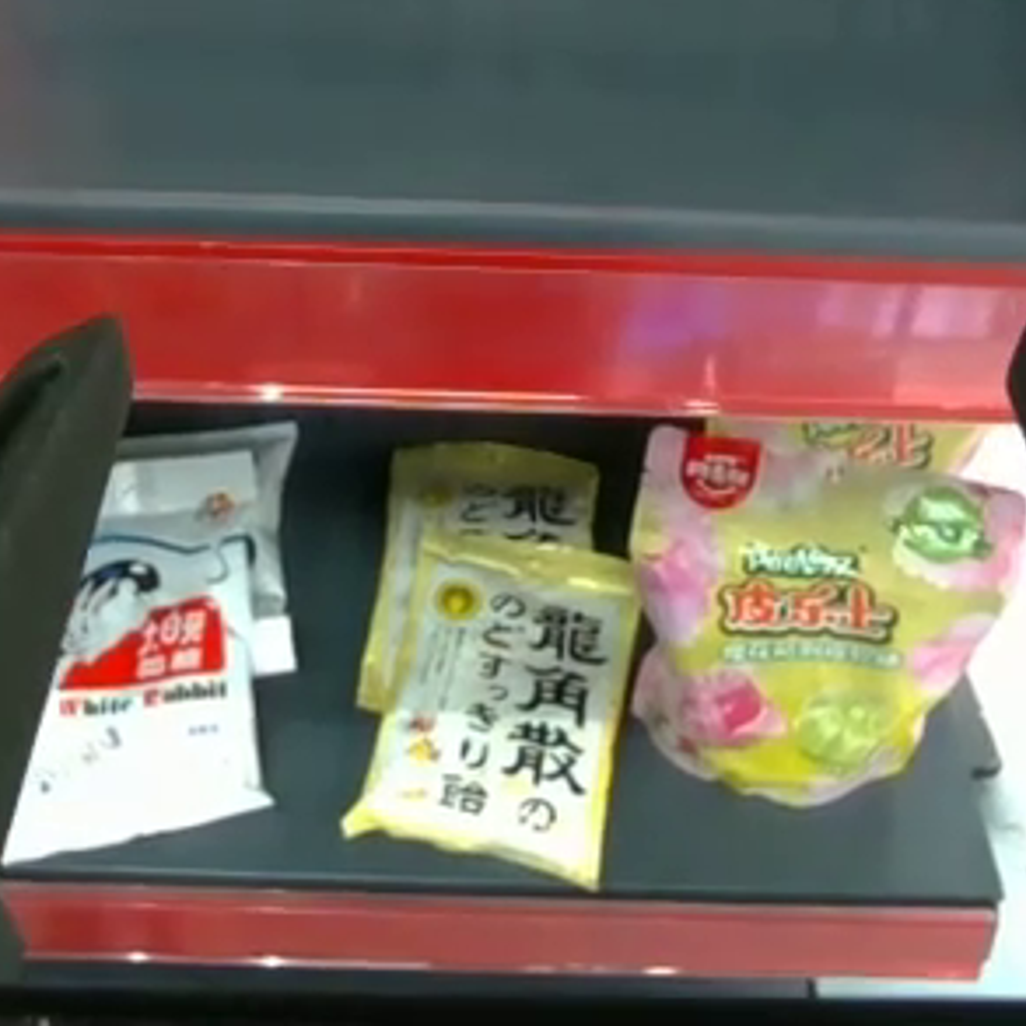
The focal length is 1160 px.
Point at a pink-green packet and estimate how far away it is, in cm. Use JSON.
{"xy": [814, 607], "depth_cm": 54.0}
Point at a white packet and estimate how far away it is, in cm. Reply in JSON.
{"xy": [162, 639], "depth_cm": 62.8}
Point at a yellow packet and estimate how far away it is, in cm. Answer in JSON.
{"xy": [498, 656], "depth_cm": 64.2}
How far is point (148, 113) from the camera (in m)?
0.301
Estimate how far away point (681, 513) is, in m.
0.542
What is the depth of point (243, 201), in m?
0.270
